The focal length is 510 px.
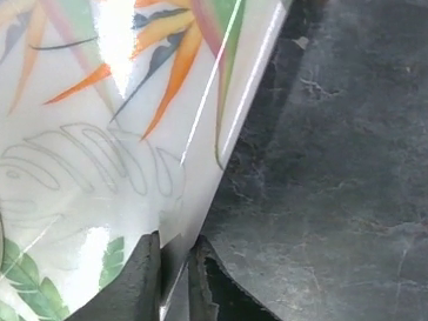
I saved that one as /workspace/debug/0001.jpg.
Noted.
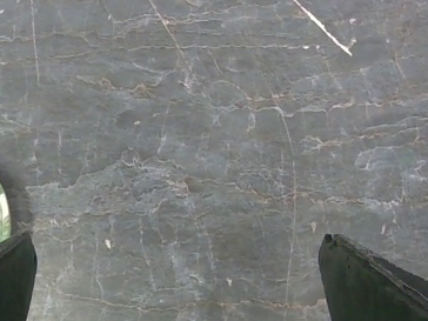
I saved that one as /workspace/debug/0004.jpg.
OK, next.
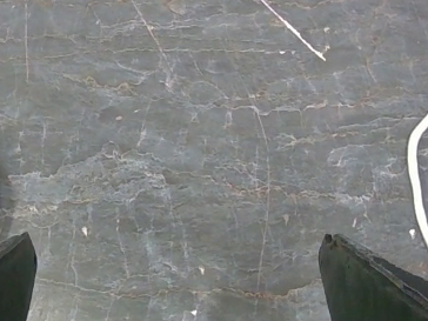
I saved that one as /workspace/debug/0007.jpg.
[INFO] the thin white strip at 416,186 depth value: 306 mm
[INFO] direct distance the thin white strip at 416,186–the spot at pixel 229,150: 112 mm
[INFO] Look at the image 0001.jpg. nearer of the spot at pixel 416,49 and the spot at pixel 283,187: The spot at pixel 416,49
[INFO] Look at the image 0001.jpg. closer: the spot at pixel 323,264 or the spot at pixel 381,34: The spot at pixel 381,34
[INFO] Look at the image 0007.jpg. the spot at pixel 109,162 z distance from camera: 311 mm
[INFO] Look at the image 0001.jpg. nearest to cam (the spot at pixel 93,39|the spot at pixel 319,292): The spot at pixel 93,39
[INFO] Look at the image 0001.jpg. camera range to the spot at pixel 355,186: 137 mm
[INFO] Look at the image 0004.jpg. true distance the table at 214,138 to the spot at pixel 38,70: 120 mm
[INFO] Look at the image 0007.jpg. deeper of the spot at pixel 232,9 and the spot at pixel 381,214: The spot at pixel 232,9
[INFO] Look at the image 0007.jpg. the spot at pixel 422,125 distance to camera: 320 mm
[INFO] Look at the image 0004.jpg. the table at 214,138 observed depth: 307 mm
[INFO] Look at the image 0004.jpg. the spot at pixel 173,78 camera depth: 317 mm
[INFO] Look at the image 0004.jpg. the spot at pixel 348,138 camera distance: 308 mm
